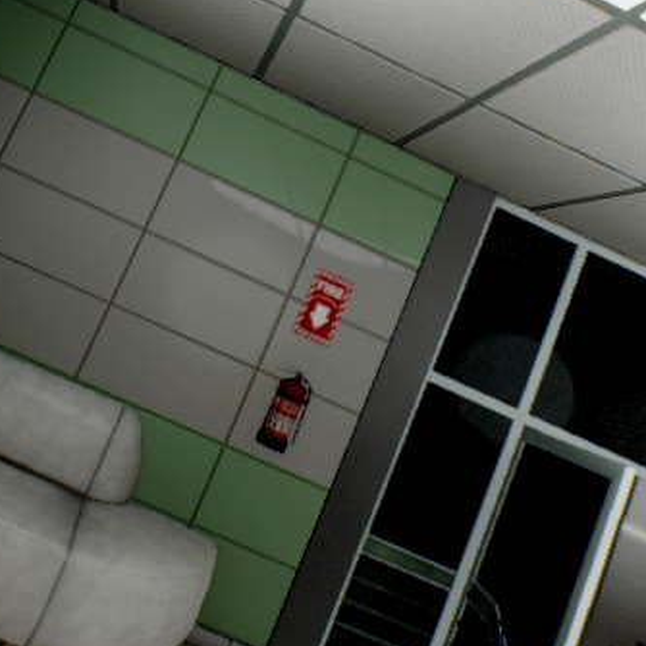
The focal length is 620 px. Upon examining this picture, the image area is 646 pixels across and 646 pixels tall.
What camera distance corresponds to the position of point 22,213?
11.4 ft

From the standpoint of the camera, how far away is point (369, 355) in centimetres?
414

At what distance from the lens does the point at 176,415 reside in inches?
151

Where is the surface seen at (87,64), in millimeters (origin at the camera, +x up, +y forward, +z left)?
(1621, 3504, 1475)

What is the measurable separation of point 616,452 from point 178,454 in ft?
9.51

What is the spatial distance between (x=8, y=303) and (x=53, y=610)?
167 centimetres

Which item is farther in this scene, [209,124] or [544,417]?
[544,417]

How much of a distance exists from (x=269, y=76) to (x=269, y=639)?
3.42 meters

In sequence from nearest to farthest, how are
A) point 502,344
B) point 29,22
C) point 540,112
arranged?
point 540,112, point 29,22, point 502,344

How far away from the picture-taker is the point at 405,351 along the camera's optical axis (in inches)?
164

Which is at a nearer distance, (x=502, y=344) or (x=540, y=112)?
(x=540, y=112)

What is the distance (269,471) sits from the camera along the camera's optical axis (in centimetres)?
401

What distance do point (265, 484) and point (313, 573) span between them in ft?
1.96

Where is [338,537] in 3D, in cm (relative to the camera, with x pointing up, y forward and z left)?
(-128, 413, -5)

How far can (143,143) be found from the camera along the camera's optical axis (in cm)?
364

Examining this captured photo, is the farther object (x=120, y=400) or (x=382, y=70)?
(x=120, y=400)

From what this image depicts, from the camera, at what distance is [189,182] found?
147 inches

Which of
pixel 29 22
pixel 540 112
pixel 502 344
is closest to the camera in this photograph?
pixel 540 112

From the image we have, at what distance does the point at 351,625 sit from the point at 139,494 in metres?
1.55

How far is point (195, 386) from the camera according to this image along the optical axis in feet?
12.6

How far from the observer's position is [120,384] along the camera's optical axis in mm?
3721

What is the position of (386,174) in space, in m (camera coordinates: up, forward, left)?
(0.99, 4.09, -0.40)

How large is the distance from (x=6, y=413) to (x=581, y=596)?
3.06 metres
